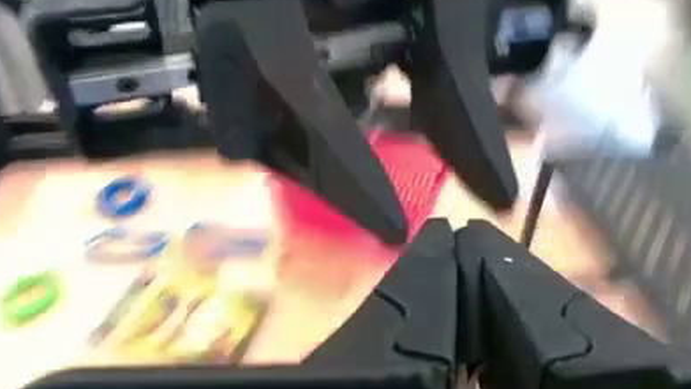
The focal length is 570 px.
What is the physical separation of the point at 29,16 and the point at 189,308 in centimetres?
36.7

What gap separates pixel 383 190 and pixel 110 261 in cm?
45.3

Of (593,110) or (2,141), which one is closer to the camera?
(593,110)

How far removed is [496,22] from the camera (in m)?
0.196

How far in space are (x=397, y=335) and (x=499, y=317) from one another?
2.1cm

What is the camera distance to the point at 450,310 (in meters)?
0.070

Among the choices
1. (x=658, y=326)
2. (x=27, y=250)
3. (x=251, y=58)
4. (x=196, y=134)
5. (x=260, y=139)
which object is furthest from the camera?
(x=196, y=134)

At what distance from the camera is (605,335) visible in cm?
6.3

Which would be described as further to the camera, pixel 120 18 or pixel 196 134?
pixel 196 134

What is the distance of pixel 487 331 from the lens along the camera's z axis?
0.086 metres

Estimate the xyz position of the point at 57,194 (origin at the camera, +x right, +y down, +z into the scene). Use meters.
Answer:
(-0.290, -0.002, 0.618)

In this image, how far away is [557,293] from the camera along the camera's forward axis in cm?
7.3

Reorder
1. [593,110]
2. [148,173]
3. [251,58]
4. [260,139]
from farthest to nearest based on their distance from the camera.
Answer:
[148,173], [593,110], [260,139], [251,58]

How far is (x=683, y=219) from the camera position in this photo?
0.355 metres

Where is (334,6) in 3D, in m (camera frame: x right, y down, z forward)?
(-0.004, -0.064, 0.192)

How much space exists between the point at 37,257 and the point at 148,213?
0.327ft

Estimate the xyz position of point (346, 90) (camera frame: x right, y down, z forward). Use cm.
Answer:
(0.1, -4.0, 21.7)

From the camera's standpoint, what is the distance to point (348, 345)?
63 mm

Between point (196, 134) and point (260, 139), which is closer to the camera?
point (260, 139)

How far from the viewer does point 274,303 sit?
505 millimetres

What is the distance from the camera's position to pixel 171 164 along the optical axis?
661mm

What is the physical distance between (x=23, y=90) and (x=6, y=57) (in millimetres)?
56

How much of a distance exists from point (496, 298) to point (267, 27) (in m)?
0.113
